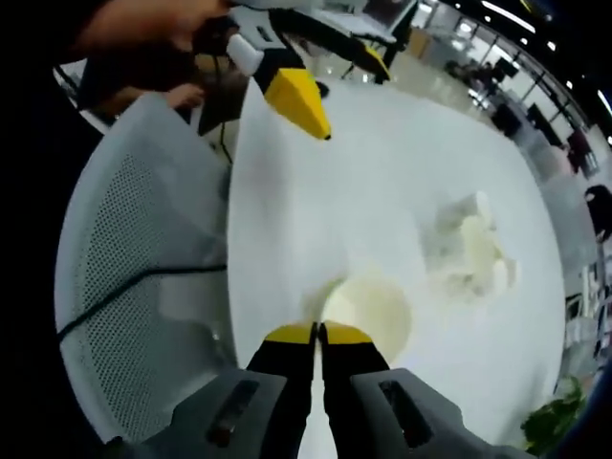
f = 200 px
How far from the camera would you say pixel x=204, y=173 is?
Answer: Around 222 millimetres
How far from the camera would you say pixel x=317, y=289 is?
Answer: Around 224 millimetres
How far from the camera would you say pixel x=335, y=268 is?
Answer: Around 235 millimetres
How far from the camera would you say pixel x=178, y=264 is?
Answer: Around 177 millimetres
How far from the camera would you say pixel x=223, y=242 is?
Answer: Around 250 millimetres
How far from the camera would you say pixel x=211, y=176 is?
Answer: Around 237 millimetres
